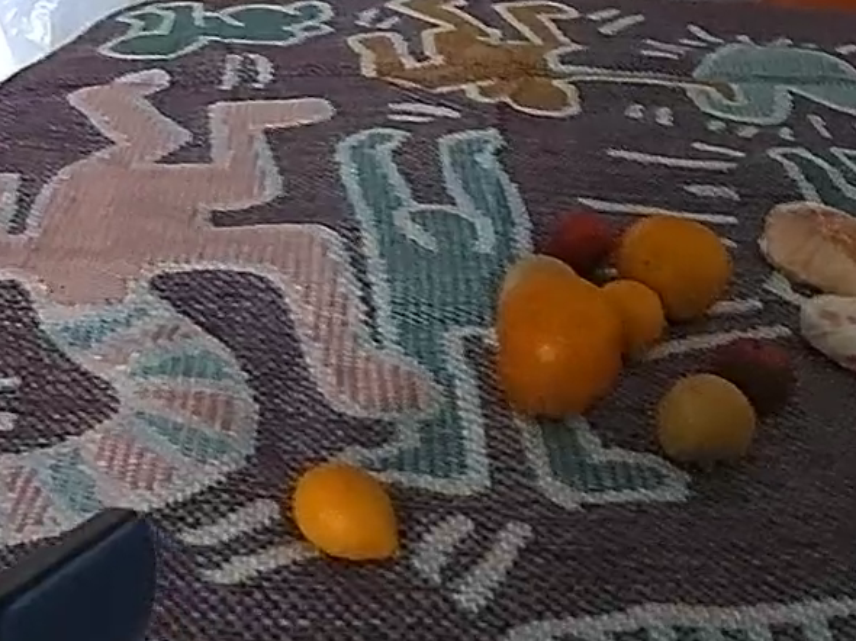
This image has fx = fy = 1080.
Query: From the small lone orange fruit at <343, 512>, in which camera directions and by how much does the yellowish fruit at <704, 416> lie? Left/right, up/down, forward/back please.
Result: 9.3 centimeters right, then 1.7 centimeters up, then 4.0 centimeters forward.
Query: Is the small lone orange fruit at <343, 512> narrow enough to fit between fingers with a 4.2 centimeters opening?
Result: Yes.
